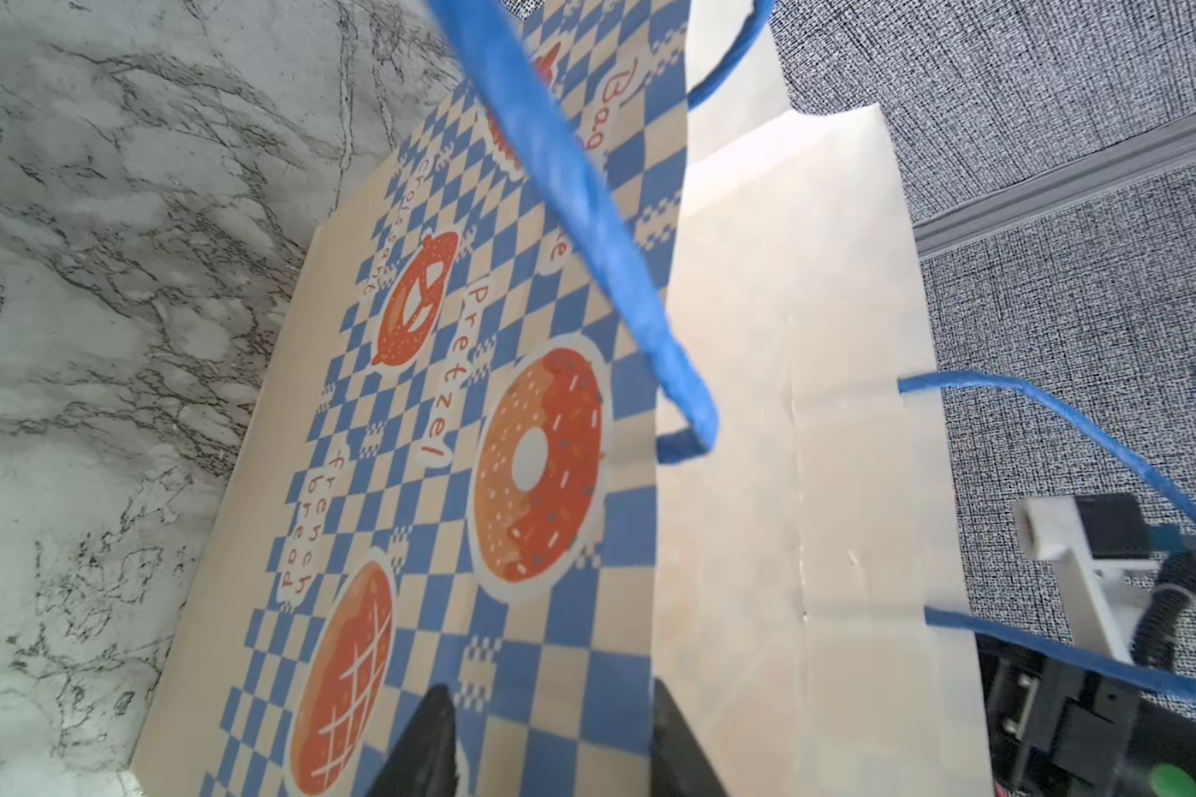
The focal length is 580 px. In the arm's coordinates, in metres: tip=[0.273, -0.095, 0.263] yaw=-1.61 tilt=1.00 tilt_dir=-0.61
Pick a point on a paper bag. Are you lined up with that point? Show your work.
Paper bag: pixel (435, 535)
Where the gripper would land if it went straight down: (534, 700)
Offset right in the image: about 0.003 m
Offset up in the image: about 0.026 m
Image right, in the arm's axes = (cos(yaw), sin(yaw)) = (cos(-1.61), sin(-1.61)) = (-0.039, -0.999)
Image up, in the arm's axes = (-sin(yaw), cos(yaw)) = (0.999, -0.039)
Move = offset right * image right + offset up * image up = 0.003 * (-0.039, -0.999) + 0.026 * (0.999, -0.039) = (0.026, -0.004) m
Goal = tip + move = (0.273, -0.095) + (0.026, -0.004) = (0.299, -0.099) m
Distance to move = sqrt(0.026^2 + (-0.004)^2) = 0.026 m
Lined up (within 0.02 m)? 0.026 >= 0.02, so no
